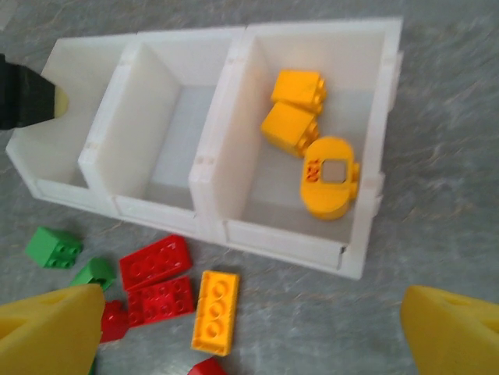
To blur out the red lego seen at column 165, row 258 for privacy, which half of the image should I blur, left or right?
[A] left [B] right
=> [A]
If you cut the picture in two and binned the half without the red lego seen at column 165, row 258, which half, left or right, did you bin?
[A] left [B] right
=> [B]
